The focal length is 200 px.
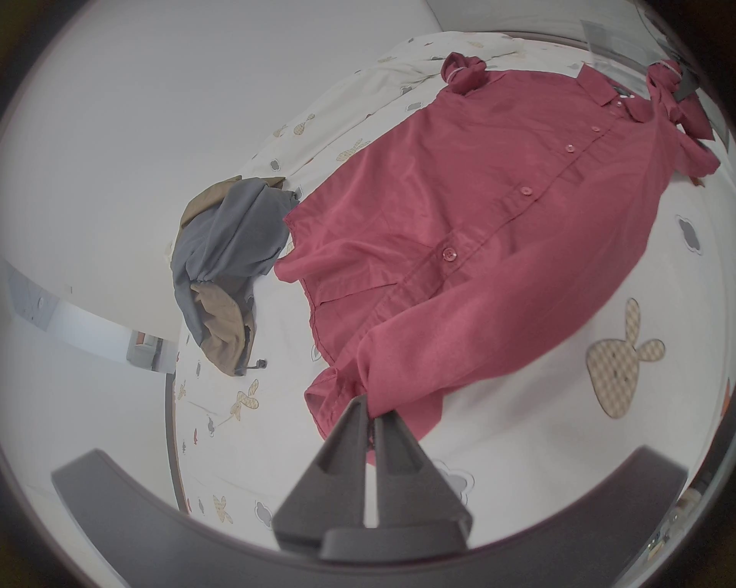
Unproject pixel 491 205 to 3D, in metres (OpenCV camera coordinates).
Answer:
(0.116, -0.084, 0.160)

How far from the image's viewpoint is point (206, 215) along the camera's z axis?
1.053 ft

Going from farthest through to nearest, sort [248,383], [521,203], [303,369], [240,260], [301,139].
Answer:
1. [301,139]
2. [240,260]
3. [248,383]
4. [303,369]
5. [521,203]

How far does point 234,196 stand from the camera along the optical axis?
28.9 centimetres

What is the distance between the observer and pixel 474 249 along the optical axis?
15.5 centimetres

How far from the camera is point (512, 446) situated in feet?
0.309

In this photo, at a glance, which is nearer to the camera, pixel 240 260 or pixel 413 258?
pixel 413 258

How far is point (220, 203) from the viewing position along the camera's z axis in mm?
336

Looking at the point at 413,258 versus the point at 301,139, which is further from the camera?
the point at 301,139

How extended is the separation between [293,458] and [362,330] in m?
0.167

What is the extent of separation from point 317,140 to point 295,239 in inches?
14.77

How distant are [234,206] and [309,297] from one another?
222 millimetres

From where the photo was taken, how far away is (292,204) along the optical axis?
383 millimetres

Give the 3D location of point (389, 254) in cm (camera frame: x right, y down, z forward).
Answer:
(1.9, -3.6, 17.7)

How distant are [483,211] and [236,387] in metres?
0.412

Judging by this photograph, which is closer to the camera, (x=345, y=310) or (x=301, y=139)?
(x=345, y=310)

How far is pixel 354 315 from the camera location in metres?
0.185

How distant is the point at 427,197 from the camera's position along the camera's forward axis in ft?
0.657

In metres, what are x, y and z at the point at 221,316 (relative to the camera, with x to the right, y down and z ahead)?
(-0.264, 0.039, 0.307)

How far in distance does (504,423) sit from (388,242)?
173 millimetres

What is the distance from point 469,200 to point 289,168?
568mm

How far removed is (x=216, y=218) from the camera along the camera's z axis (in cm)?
26.3

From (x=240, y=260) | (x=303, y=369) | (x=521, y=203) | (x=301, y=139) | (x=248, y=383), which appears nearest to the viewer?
(x=521, y=203)
